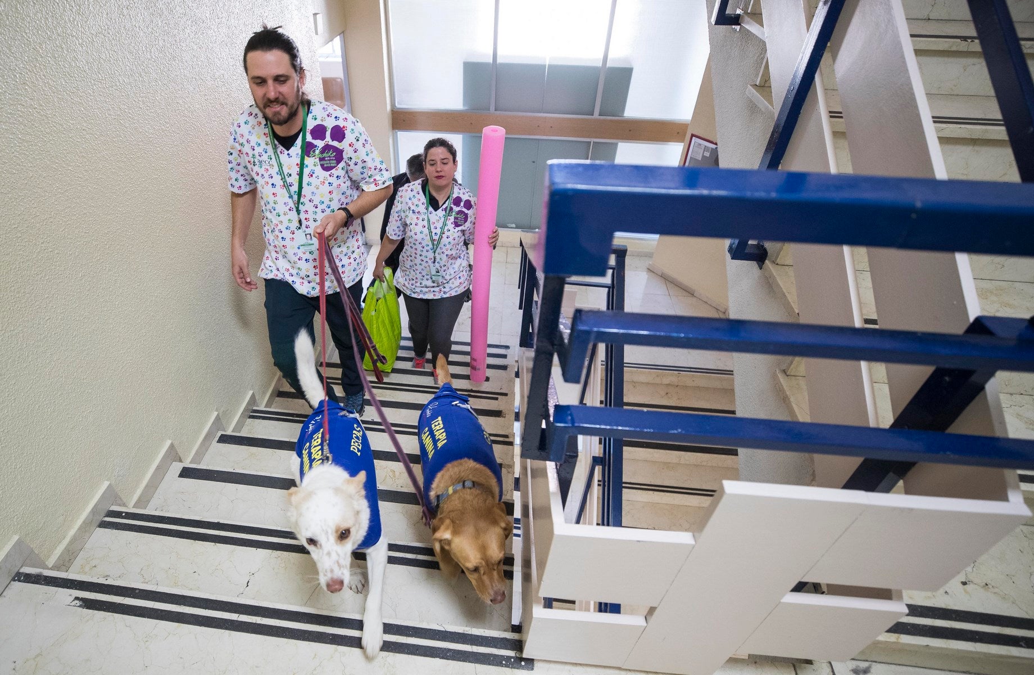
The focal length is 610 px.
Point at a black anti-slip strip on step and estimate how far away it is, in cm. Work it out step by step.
Position in the image: (261, 609)
Opposite edges: (12, 580), (521, 646)
Apparent size = sqrt((521 - 12)^2 + (646 - 580)^2) = 513 px
True size ≈ 127.1 cm
Depth = focal length * true size / apparent size = 610 * 127.1 / 513 = 151.1 cm
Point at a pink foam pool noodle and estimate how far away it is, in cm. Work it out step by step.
Position in the image: (483, 246)
Opposite edges: (475, 381), (493, 126)
Apparent size = sqrt((493 - 475)^2 + (381 - 126)^2) = 256 px
True size ≈ 100.5 cm
Depth = focal length * true size / apparent size = 610 * 100.5 / 256 = 239.5 cm
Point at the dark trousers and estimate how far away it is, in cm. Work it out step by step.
Position in the image: (301, 317)
Opposite edges: (266, 279), (361, 390)
Apparent size = sqrt((361 - 266)^2 + (390 - 279)^2) = 146 px
True size ≈ 50.6 cm
Depth = focal length * true size / apparent size = 610 * 50.6 / 146 = 211.4 cm
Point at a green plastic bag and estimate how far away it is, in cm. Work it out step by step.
Position in the image: (382, 320)
Opposite edges: (384, 372), (385, 268)
Apparent size = sqrt((385 - 384)^2 + (372 - 268)^2) = 104 px
True size ≈ 45.5 cm
Depth = focal length * true size / apparent size = 610 * 45.5 / 104 = 266.9 cm
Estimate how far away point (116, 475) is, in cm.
176.0
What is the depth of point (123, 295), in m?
1.72
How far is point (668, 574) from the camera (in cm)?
120.2
